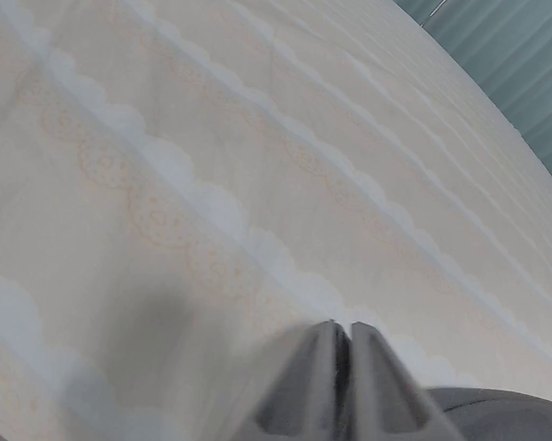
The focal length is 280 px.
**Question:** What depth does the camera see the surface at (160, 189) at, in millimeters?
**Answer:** 112

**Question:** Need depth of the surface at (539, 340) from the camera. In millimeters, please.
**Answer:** 184

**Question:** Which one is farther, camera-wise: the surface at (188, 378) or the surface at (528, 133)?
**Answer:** surface at (528, 133)

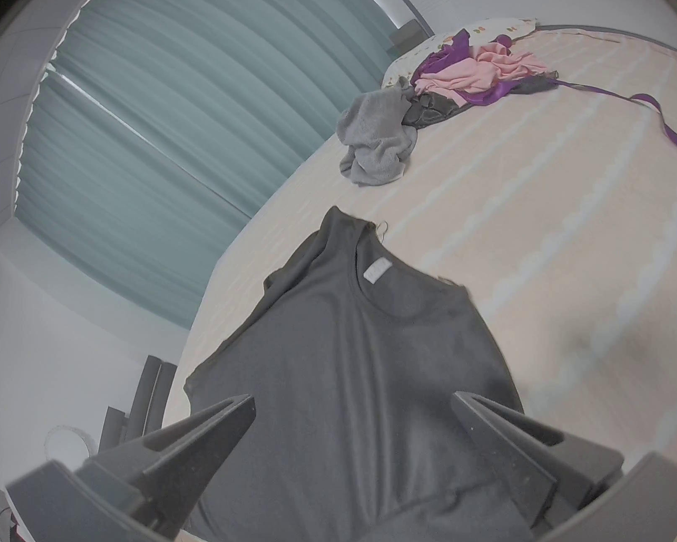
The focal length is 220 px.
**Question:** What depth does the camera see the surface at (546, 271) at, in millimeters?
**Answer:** 122

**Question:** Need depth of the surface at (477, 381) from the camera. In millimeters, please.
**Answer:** 117

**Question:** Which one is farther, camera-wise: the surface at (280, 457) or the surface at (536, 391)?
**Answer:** surface at (280, 457)

